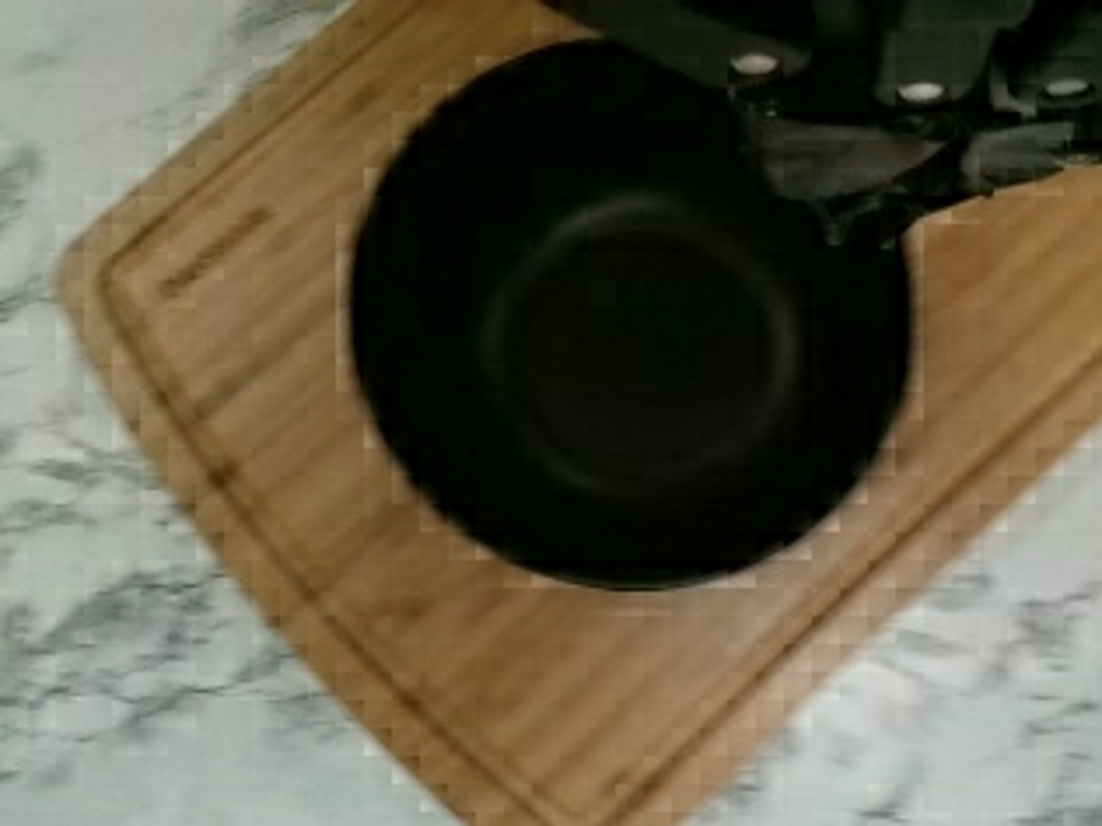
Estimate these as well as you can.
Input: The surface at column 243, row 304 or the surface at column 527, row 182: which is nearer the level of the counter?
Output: the surface at column 243, row 304
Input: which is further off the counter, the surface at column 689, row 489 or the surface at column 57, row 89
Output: the surface at column 689, row 489
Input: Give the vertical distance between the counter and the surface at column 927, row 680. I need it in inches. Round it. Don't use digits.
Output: zero inches
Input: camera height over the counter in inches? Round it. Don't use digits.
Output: fifteen inches
